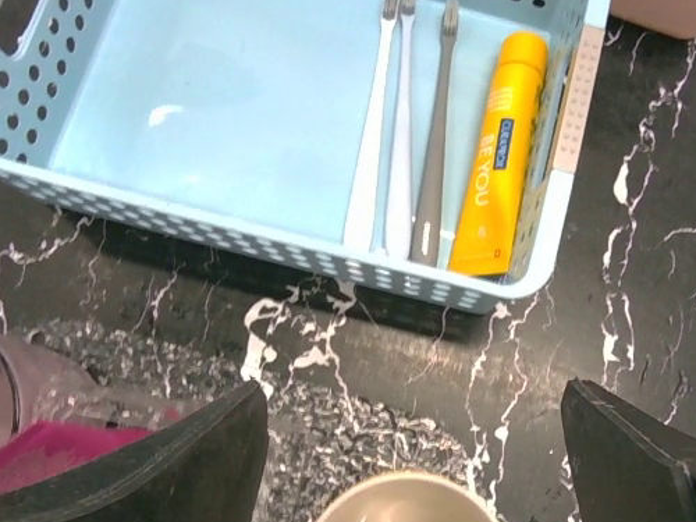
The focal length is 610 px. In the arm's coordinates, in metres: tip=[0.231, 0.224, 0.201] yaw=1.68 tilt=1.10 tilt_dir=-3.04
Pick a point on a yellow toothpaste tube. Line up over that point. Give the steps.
Yellow toothpaste tube: at (499, 156)
Where the gripper would land: (399, 425)
Offset right in the picture: about 0.054 m
Offset up in the picture: about 0.142 m
Picture right, in the arm's axes = (cos(yaw), sin(yaw)) = (cos(1.68), sin(1.68)) = (-0.109, 0.994)
Picture up, in the arm's axes = (-sin(yaw), cos(yaw)) = (-0.994, -0.109)
Move = offset right * picture right + offset up * picture up = 0.054 * (-0.109, 0.994) + 0.142 * (-0.994, -0.109) = (-0.147, 0.038) m
Target = tip + move = (0.231, 0.224) + (-0.147, 0.038) = (0.084, 0.262) m
Distance to move = sqrt((-0.147)^2 + 0.038^2) = 0.152 m
Lined up before moving (within 0.02 m)? 0.152 >= 0.02, so no
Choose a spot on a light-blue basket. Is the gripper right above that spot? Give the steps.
Light-blue basket: at (181, 219)
Where the gripper would land: (399, 425)
Offset right in the picture: about -0.096 m
Offset up in the picture: about 0.086 m
Picture right, in the arm's axes = (cos(yaw), sin(yaw)) = (cos(1.68), sin(1.68)) = (-0.109, 0.994)
Picture up, in the arm's axes = (-sin(yaw), cos(yaw)) = (-0.994, -0.109)
Move = offset right * picture right + offset up * picture up = -0.096 * (-0.109, 0.994) + 0.086 * (-0.994, -0.109) = (-0.075, -0.105) m
Target = tip + move = (0.231, 0.224) + (-0.075, -0.105) = (0.156, 0.119) m
Distance to move = sqrt((-0.075)^2 + (-0.105)^2) = 0.129 m
Lined up (within 0.02 m)? 0.129 >= 0.02, so no
